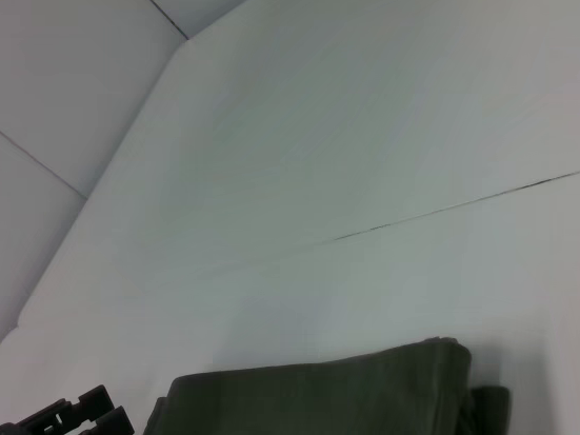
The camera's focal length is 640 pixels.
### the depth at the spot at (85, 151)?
38.8 inches.

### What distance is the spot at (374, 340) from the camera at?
14.9 inches.

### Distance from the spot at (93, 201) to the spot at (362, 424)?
28.2 inches.

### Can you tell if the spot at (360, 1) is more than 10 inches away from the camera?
Yep.

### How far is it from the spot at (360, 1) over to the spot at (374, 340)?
18.3 inches.

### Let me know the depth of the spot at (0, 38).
35.9 inches.

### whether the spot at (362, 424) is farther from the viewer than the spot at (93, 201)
Nope.

